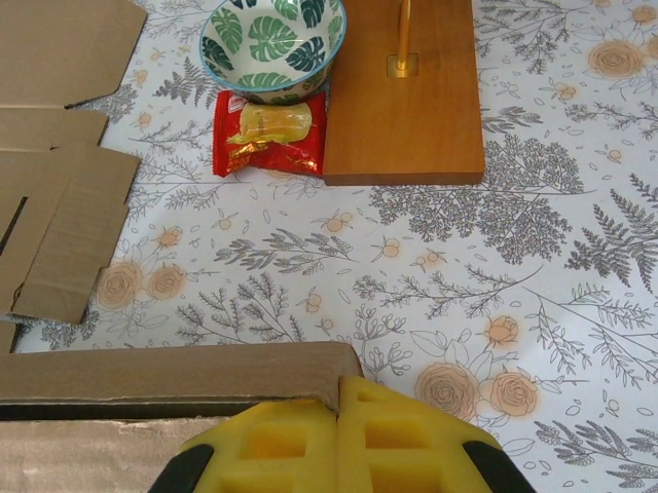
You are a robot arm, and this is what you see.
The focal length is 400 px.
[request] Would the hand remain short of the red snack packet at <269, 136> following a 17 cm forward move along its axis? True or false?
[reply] True.
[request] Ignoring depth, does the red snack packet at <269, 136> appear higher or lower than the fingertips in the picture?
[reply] Higher.
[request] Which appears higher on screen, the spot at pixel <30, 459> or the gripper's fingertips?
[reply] The gripper's fingertips.
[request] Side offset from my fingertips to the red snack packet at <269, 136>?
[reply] 1.9 in to the left.
